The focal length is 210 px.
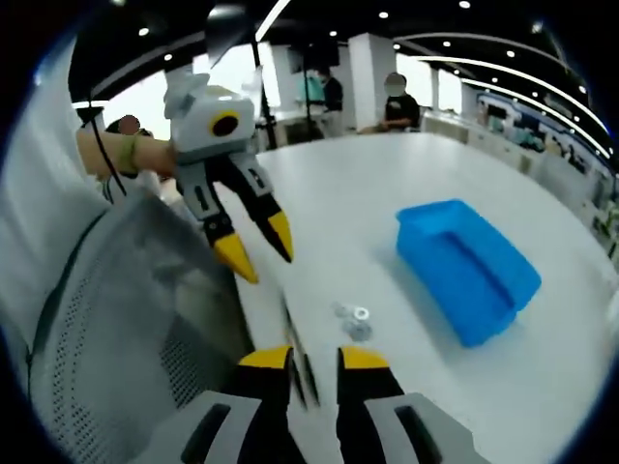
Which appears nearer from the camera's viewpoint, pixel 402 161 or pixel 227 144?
pixel 227 144

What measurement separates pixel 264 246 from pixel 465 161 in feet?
2.416

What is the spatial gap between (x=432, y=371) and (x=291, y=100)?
15.009 ft

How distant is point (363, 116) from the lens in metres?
3.531

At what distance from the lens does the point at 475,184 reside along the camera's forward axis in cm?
40.0

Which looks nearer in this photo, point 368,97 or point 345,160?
point 345,160

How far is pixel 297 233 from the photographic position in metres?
0.296

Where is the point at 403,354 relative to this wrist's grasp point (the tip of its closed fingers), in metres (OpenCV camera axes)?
(0.077, 0.033, 0.027)

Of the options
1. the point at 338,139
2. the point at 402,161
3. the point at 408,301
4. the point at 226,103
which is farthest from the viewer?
the point at 338,139

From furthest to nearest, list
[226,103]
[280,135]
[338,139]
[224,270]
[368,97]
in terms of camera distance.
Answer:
[368,97], [280,135], [338,139], [224,270], [226,103]

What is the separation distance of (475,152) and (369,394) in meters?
1.109

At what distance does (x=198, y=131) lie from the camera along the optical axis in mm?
133

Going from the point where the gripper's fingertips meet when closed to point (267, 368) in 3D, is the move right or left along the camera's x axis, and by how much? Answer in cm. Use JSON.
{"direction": "left", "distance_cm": 2.4}

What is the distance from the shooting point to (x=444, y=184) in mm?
396

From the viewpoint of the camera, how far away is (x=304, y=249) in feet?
0.878

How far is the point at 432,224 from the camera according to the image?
24.4 cm

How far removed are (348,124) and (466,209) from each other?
4.721m

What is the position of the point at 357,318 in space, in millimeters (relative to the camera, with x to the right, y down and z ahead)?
(43, 68, 187)

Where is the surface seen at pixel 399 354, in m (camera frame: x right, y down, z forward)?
(0.078, 0.094, 0.153)

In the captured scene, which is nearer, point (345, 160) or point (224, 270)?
point (224, 270)

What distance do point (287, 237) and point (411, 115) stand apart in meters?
2.145

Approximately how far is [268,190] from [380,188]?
0.871 feet

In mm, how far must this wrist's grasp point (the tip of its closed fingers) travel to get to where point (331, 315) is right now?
69

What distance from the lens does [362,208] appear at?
332mm

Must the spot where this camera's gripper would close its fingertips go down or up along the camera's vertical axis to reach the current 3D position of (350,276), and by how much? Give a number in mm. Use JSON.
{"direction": "up", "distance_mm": 29}

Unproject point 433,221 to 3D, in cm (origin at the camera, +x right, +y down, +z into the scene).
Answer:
(16.4, -3.5, 24.2)

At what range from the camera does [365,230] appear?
0.943 feet
